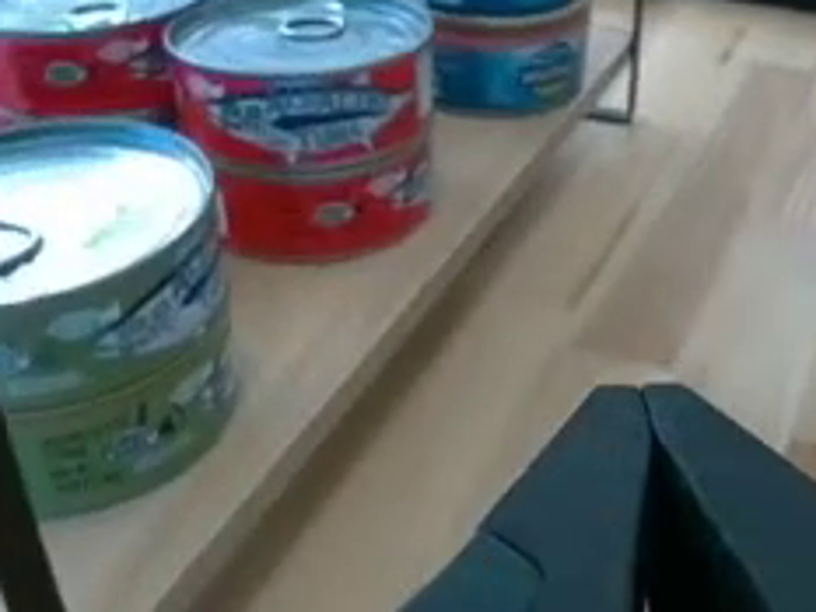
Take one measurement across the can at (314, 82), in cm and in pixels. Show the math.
Real size ≈ 7.5 cm
Edges: (180, 82), (429, 82)
Apparent size = 429 − 180 = 249 px
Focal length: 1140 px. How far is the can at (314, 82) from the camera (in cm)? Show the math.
Distance = focal length × real size ÷ apparent size = 1140 × 7.5 ÷ 249 = 34.3 cm
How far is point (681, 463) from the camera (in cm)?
8.7
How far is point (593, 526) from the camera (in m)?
0.074
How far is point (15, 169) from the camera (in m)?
0.287
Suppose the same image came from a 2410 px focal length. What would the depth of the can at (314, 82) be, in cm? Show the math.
Distance = focal length × real size ÷ apparent size = 2410 × 7.5 ÷ 249 = 72.6 cm
